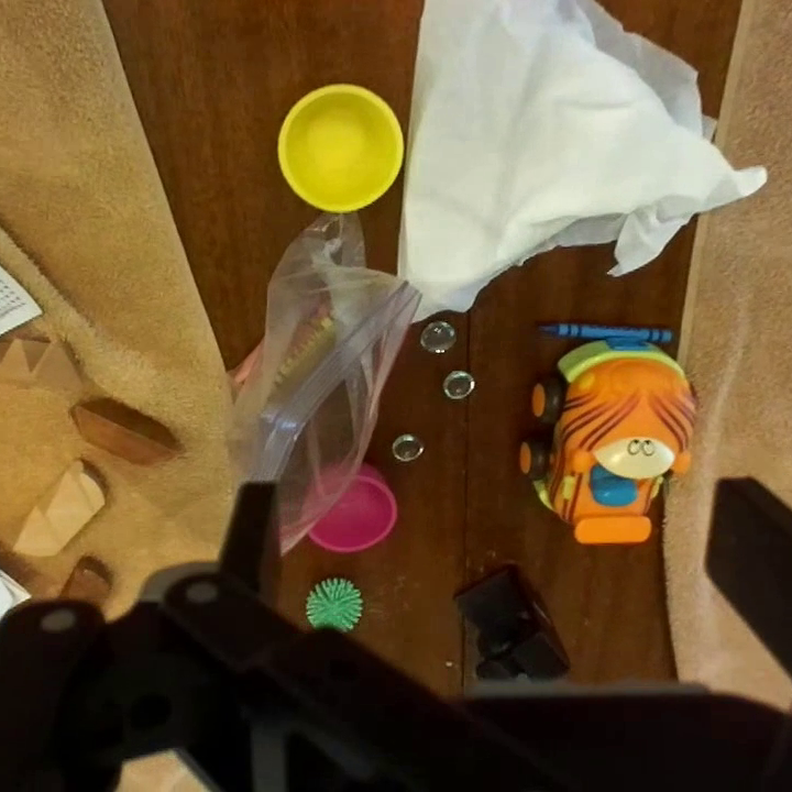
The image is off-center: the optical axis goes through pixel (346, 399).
Using a camera-centered coordinate system with x right, y down, z forward, where is the orange toy car, in cm?
(15.4, 0.1, 45.7)

Compute the position of the green spiky ball relative to the camera in cm. Axis convention: x right, y down, z forward.
(-0.9, 13.6, 55.7)

